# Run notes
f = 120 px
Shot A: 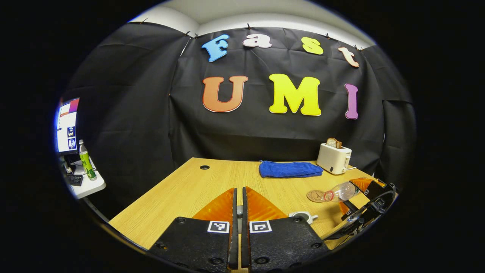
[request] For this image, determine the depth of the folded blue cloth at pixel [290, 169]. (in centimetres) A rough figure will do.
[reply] 57
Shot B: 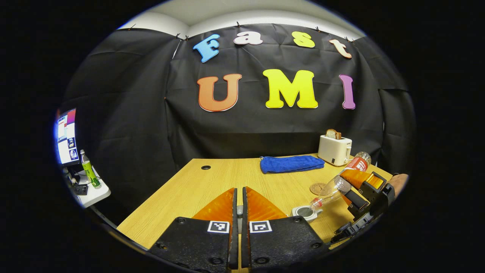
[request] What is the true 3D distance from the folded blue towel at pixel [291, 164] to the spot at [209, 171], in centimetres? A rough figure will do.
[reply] 41
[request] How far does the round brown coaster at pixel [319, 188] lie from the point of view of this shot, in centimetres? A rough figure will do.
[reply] 36
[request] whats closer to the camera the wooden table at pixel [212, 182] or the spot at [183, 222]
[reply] spot at [183, 222]
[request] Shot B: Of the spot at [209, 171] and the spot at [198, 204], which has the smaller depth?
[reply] spot at [198, 204]
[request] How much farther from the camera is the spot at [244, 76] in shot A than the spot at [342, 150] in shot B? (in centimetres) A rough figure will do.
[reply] 23
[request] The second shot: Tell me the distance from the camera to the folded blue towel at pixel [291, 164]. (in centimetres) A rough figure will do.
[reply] 57
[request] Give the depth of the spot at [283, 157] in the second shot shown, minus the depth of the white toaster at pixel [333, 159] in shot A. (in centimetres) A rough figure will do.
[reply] 18
